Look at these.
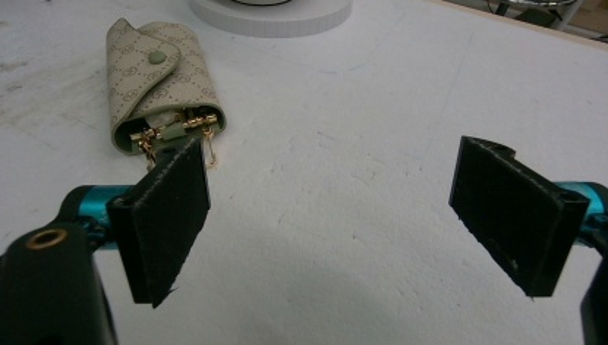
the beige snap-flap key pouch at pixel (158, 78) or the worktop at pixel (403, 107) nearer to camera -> the beige snap-flap key pouch
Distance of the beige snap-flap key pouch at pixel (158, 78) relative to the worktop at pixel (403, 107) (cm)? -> 15.9 cm
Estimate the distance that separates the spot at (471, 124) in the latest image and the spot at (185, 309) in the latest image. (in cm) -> 20.6 cm
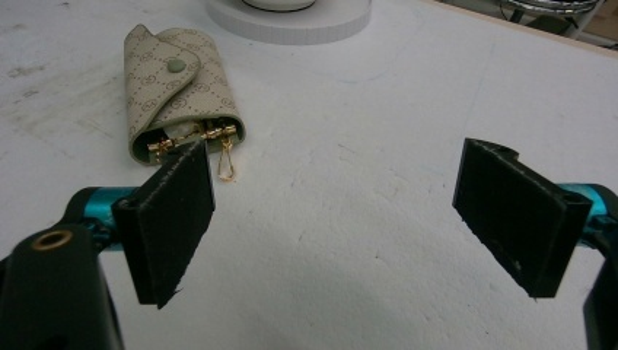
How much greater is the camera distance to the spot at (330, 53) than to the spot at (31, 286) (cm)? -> 21.8 cm
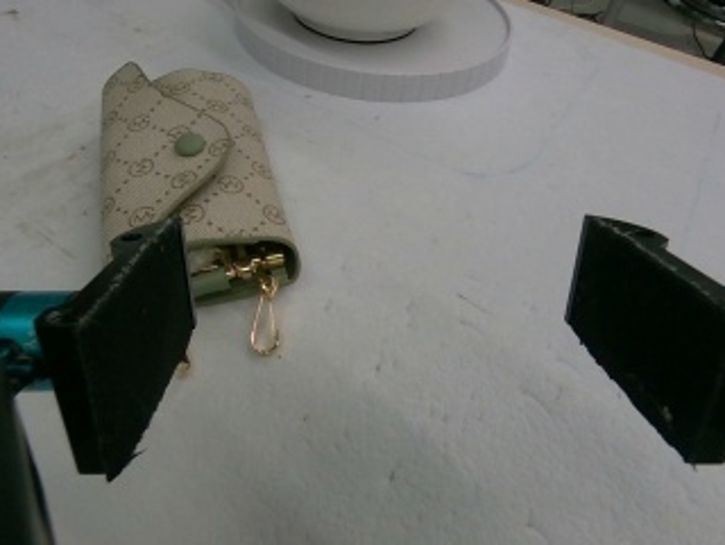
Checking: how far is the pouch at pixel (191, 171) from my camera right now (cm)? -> 15.7 cm
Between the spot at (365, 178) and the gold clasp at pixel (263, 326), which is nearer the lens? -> the gold clasp at pixel (263, 326)
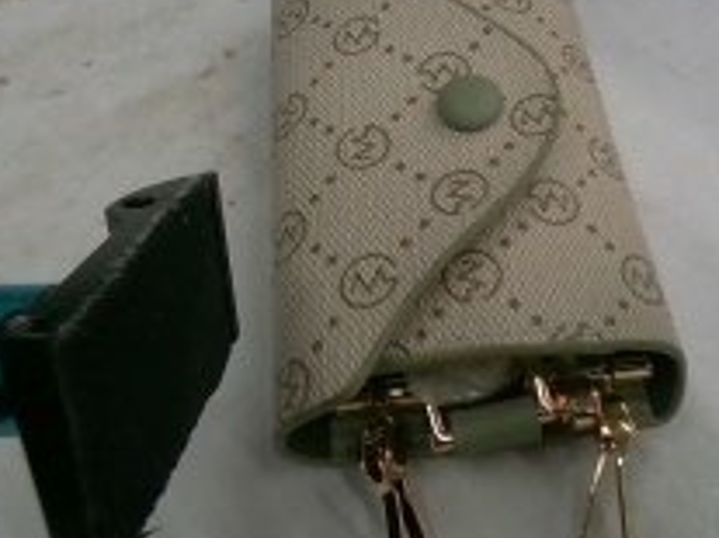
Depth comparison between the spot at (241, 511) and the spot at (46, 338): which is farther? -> the spot at (241, 511)
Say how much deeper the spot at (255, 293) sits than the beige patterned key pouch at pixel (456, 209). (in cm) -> 3.1 cm
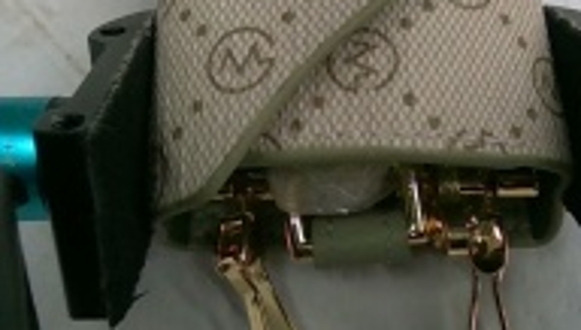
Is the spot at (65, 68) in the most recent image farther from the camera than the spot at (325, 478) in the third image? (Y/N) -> N
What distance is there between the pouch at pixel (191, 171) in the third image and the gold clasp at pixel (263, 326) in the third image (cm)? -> 5.5 cm
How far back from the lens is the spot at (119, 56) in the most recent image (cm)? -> 8.0 cm
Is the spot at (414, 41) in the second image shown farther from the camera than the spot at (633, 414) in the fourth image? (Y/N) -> Y
